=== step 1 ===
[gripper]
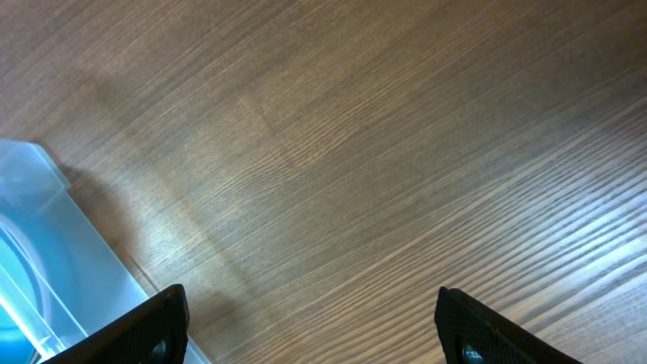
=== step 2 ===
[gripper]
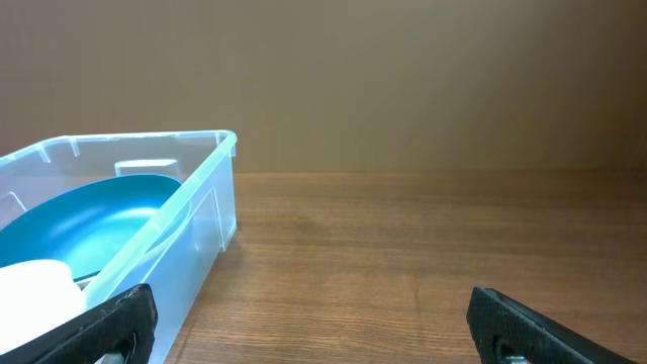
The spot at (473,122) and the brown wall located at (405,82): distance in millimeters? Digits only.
144
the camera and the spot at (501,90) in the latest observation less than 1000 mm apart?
Yep
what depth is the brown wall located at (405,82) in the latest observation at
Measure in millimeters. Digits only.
554
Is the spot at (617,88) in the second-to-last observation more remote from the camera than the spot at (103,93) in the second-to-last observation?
Nope
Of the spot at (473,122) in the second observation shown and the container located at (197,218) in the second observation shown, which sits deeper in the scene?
spot at (473,122) in the second observation shown
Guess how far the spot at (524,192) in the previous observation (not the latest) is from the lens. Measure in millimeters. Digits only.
312
